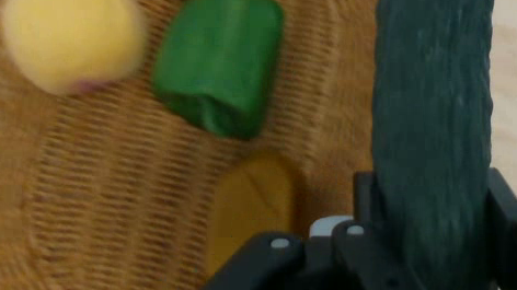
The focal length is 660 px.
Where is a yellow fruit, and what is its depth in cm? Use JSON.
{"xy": [72, 23], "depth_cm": 36.4}
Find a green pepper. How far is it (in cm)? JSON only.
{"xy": [218, 53], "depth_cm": 37.0}
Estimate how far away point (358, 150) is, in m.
0.404
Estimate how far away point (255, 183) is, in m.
0.355
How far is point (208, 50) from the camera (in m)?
0.370
